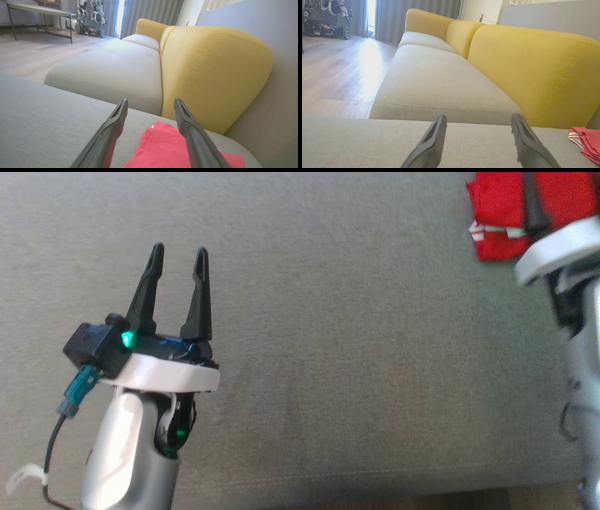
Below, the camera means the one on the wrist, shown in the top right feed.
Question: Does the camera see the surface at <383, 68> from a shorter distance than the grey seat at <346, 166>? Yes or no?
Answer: No

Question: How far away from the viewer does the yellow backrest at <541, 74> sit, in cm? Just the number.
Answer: 63.6

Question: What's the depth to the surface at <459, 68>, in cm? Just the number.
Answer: 97.7

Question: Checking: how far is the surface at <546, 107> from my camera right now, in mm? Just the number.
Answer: 600

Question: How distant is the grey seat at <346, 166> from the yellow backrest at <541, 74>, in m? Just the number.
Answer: 0.669

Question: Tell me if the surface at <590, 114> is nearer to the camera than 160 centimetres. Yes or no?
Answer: Yes

